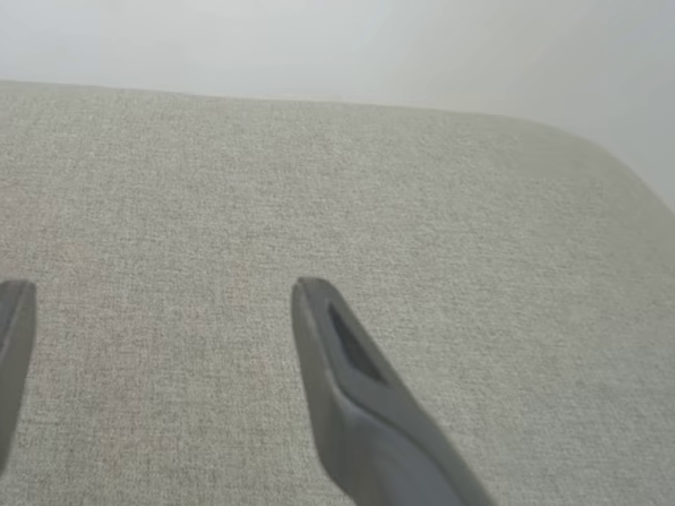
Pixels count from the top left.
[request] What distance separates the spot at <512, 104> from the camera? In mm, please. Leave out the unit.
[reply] 645
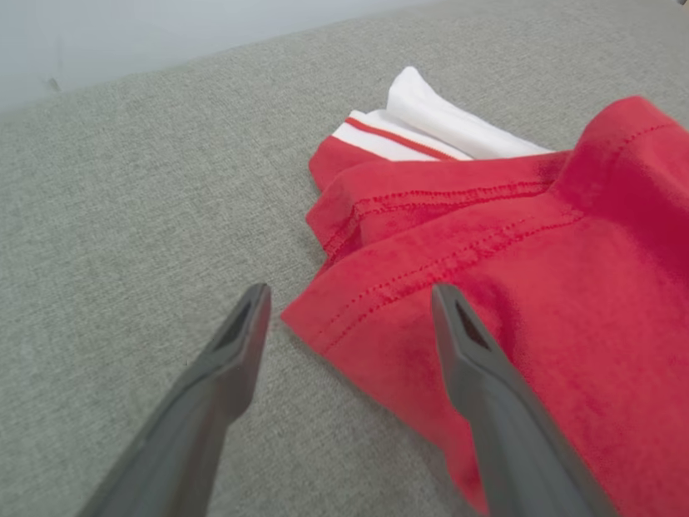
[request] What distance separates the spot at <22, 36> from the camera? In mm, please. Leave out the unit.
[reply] 289
